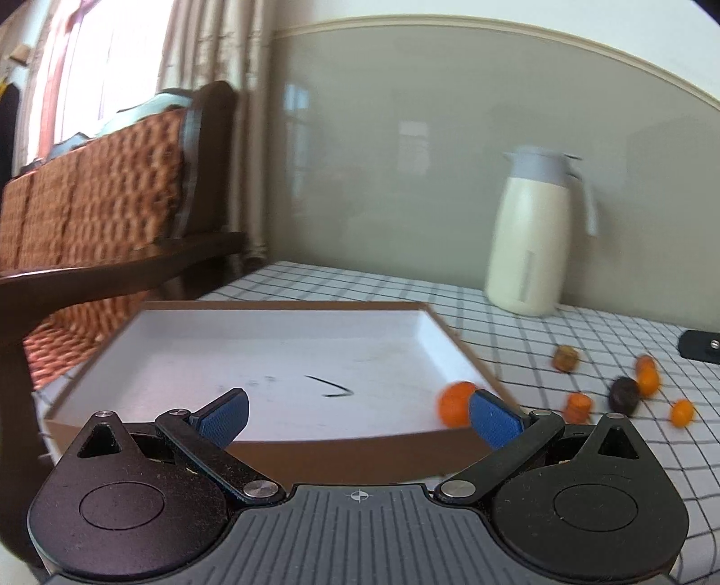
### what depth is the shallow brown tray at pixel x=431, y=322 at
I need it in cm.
That's 35.7 cm.

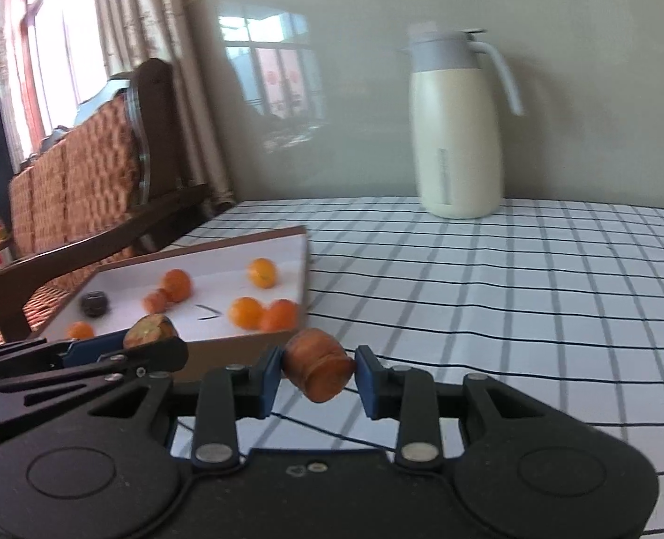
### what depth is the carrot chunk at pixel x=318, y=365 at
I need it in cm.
That's 12.7 cm.

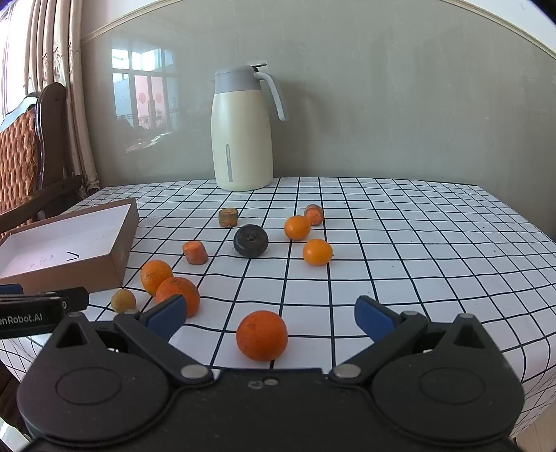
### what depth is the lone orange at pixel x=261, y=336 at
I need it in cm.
That's 17.2 cm.

